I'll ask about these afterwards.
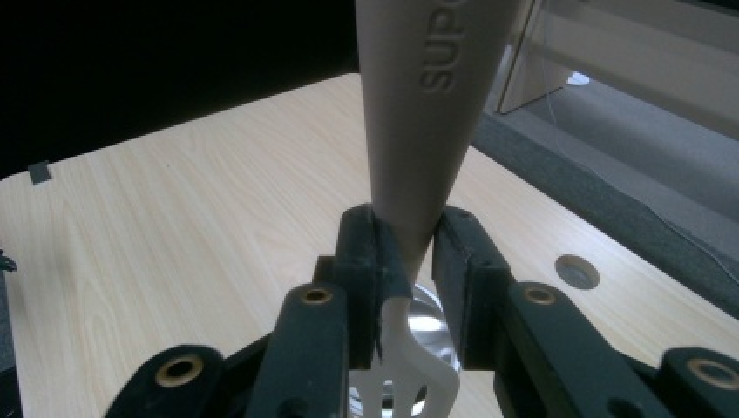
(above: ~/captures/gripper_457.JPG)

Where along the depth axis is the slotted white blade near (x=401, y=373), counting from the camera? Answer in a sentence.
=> Relative to the camera, the slotted white blade near (x=401, y=373) sits at a depth of 9.5 centimetres.
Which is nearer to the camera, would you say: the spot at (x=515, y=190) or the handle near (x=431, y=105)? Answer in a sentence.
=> Weighing the spot at (x=515, y=190) against the handle near (x=431, y=105) for camera distance, the nearer is the handle near (x=431, y=105).
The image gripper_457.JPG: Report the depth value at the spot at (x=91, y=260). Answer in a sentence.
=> The photo places the spot at (x=91, y=260) at a depth of 41.5 centimetres.
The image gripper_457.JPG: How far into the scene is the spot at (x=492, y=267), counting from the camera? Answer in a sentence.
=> Seen from the camera, the spot at (x=492, y=267) lies at a depth of 7.4 centimetres.
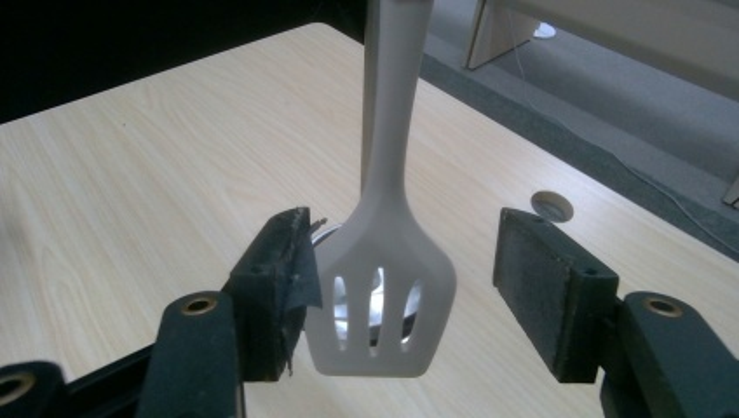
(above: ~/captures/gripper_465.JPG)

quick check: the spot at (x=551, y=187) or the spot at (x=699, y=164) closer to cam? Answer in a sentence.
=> Between the spot at (x=551, y=187) and the spot at (x=699, y=164), the one more in the foreground is the spot at (x=551, y=187).
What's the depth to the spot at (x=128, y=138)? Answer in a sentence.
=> Relative to the camera, the spot at (x=128, y=138) sits at a depth of 47.5 centimetres.
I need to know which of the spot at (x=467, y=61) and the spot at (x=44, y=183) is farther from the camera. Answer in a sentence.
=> Given the spot at (x=467, y=61) and the spot at (x=44, y=183), the farther one from the lens is the spot at (x=467, y=61).
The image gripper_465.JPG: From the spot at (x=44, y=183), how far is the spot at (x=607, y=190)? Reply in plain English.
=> Straight-line distance, the spot at (x=44, y=183) to the spot at (x=607, y=190): 66.0 centimetres.
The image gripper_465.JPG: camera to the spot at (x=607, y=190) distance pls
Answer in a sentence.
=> The photo places the spot at (x=607, y=190) at a depth of 46.6 centimetres.
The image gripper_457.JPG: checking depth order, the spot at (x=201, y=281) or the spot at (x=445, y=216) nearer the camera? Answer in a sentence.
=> In the comparison between the spot at (x=201, y=281) and the spot at (x=445, y=216), the closer to the camera is the spot at (x=445, y=216).
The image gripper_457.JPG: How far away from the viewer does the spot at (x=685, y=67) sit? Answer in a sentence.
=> The spot at (x=685, y=67) appears at a camera distance of 120.6 centimetres.
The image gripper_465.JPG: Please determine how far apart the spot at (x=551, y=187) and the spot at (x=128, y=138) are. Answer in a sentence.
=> The distance from the spot at (x=551, y=187) to the spot at (x=128, y=138) is 53.4 centimetres.
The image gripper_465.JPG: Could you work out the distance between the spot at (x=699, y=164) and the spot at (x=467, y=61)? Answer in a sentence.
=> As the crow flies, the spot at (x=699, y=164) to the spot at (x=467, y=61) is 101.6 centimetres.
